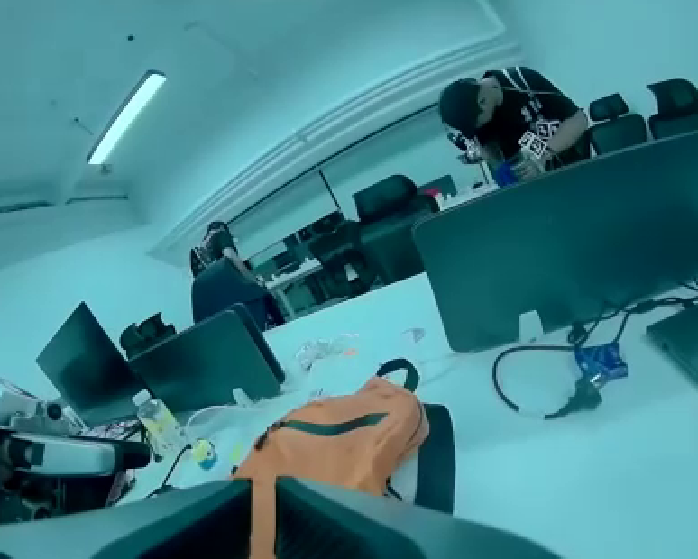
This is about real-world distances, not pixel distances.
<question>Give me the direct distance from point (228, 174) to point (500, 399).</question>
<answer>~356cm.</answer>
<question>Give me the direct distance from point (156, 130) to point (262, 293).</question>
<answer>~312cm.</answer>
<question>Give me the direct distance from point (100, 114) to point (421, 363).</question>
<answer>~357cm.</answer>
<question>farther from camera: point (156, 130) or point (100, 114)?</question>
<answer>Point (156, 130).</answer>
<question>Seen from the camera, which is farther off, point (421, 363) or point (320, 172)?</question>
<answer>Point (320, 172).</answer>
<question>At what distance from the camera does point (500, 399) appear?</question>
<answer>~38cm.</answer>
<question>quick q: point (262, 293) farther from cam than point (228, 174)? Return a boolean.</question>
<answer>False</answer>
